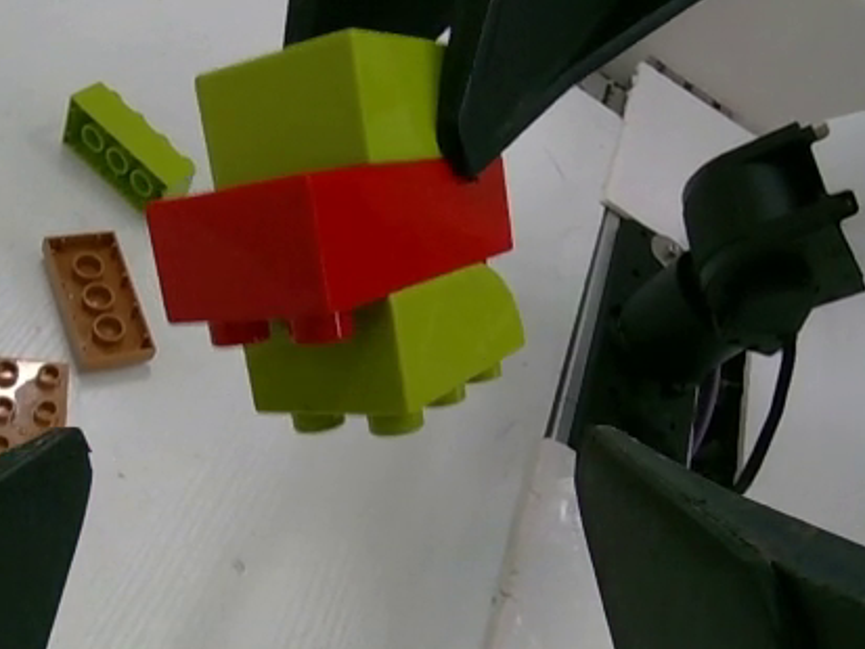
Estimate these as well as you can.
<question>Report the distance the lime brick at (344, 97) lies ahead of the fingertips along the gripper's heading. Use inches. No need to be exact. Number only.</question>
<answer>1</answer>
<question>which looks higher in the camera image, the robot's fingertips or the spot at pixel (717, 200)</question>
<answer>the spot at pixel (717, 200)</answer>
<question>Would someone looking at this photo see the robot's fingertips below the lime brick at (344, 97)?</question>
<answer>yes</answer>
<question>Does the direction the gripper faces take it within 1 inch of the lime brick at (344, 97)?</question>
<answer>no</answer>
